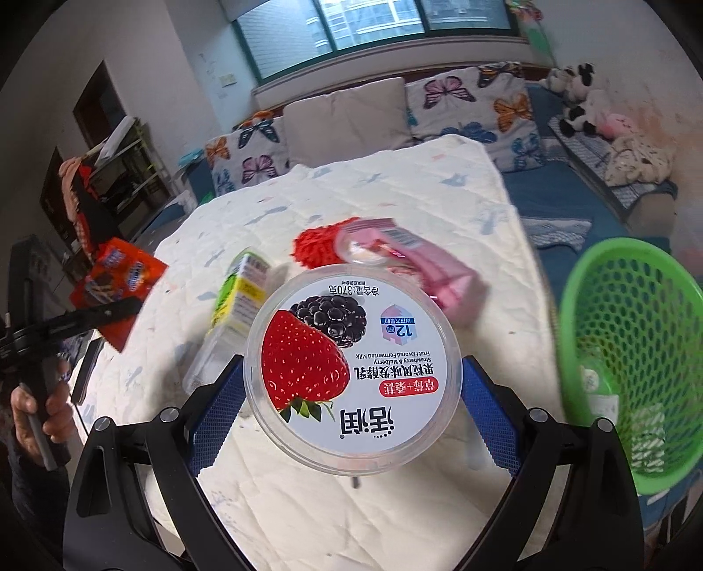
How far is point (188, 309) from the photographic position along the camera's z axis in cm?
35.6

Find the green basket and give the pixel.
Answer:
(624,352)

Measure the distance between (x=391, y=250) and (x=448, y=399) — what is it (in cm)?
11.7

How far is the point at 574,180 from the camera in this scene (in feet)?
2.53

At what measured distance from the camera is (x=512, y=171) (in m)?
0.92

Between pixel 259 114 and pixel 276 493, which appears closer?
pixel 276 493

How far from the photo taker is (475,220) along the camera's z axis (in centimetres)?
29.7

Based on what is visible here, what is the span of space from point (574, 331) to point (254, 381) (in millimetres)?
225

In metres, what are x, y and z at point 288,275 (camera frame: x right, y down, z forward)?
(-0.082, -0.010, 0.329)

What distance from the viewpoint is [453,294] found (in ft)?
0.60

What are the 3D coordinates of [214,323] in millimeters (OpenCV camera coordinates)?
(-136, 39, 237)

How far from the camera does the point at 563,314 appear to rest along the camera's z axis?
0.17m

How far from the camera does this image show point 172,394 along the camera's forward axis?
0.25 metres

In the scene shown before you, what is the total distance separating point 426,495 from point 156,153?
234.8cm

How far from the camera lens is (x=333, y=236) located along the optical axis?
0.28 metres

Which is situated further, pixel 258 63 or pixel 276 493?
pixel 258 63

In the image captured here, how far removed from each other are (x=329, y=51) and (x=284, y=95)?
1.620 ft

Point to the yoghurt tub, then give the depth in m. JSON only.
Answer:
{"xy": [352, 365], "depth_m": 0.100}

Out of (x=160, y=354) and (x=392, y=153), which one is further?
(x=392, y=153)
